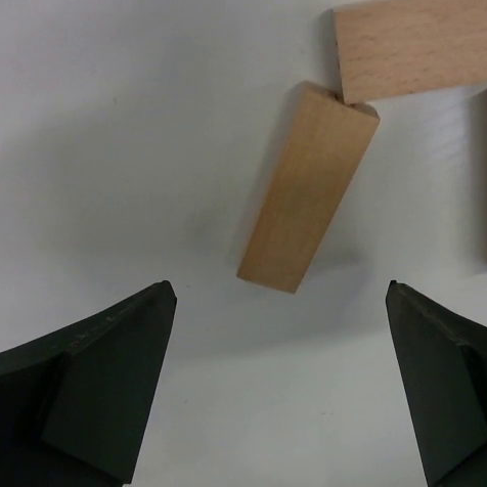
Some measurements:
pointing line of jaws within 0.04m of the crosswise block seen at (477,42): no
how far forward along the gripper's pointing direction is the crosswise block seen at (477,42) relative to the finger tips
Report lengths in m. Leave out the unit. 0.028
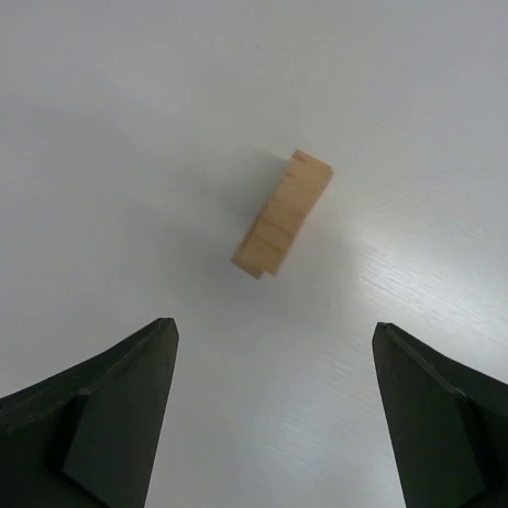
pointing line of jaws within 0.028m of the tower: no
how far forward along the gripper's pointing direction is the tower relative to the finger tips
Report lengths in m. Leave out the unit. 0.134
